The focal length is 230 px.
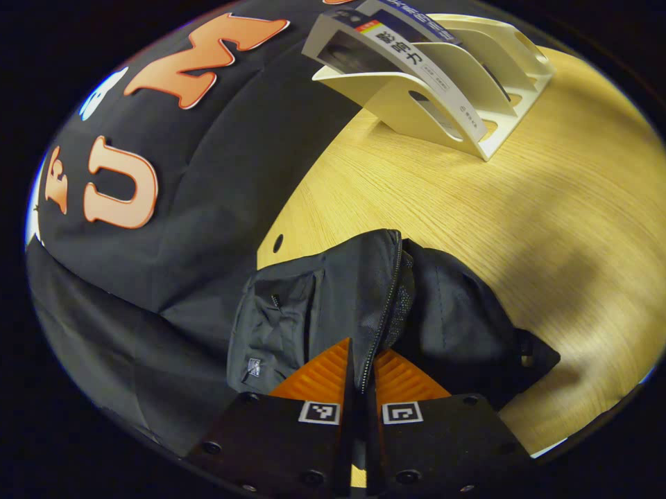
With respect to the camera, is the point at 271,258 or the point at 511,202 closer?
the point at 511,202

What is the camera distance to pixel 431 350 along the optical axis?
0.468ft

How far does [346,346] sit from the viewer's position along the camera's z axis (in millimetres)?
123

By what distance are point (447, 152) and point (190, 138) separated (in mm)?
599

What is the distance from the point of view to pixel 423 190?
0.260 meters

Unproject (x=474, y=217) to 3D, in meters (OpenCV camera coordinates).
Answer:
(0.143, -0.039, 0.191)

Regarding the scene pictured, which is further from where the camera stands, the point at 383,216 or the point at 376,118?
the point at 376,118

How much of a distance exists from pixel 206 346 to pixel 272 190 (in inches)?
29.84

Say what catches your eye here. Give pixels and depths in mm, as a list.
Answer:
- table (538, 229): 131 mm

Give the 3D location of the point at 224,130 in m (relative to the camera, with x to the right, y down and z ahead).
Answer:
(-0.298, -0.355, 0.459)

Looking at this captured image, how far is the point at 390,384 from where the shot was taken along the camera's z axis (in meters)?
0.084

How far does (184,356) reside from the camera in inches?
25.22

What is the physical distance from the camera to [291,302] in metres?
0.327

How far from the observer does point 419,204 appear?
0.258 metres

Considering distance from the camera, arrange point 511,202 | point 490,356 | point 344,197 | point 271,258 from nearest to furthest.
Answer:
point 490,356 → point 511,202 → point 344,197 → point 271,258

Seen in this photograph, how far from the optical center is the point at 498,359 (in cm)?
10.6

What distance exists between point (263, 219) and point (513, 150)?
2.267ft

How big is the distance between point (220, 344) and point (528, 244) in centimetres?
104.5
